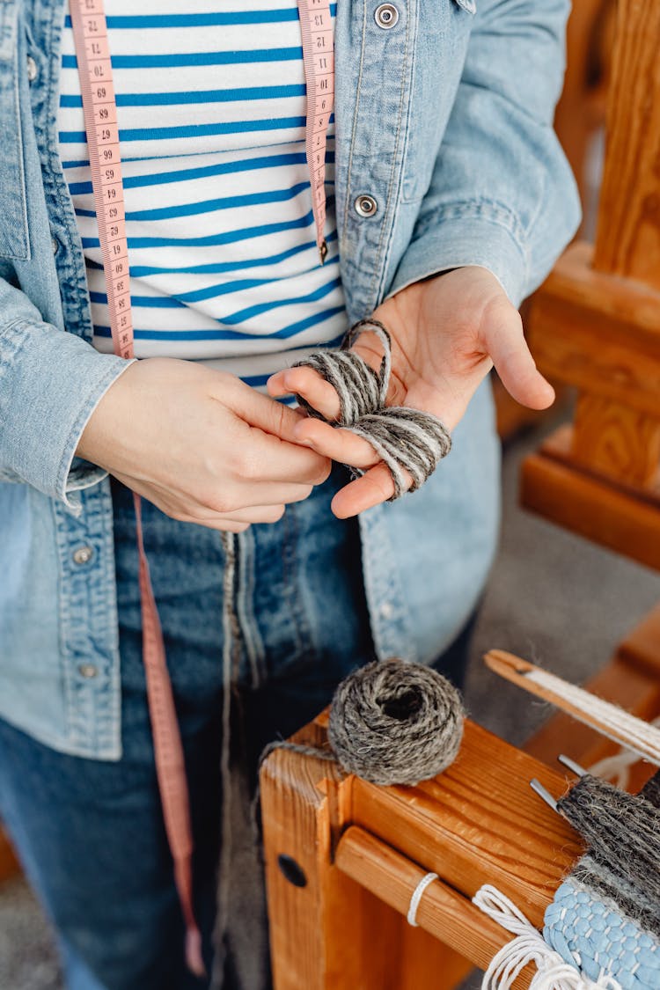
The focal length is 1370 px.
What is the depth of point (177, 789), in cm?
93.3
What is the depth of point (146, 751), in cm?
91.8
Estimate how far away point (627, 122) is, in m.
0.908
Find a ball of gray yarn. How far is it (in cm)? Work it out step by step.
Position in the image: (396, 722)
Opposite edges: (328, 727), (463, 719)
Size in the image = √((463 - 328)² + (727 - 719)²) = 135 px
Physical size ≈ 6.9 cm
Depth = focal length · physical size / size in the image = 1370 · 6.9 / 135 = 70.0 cm
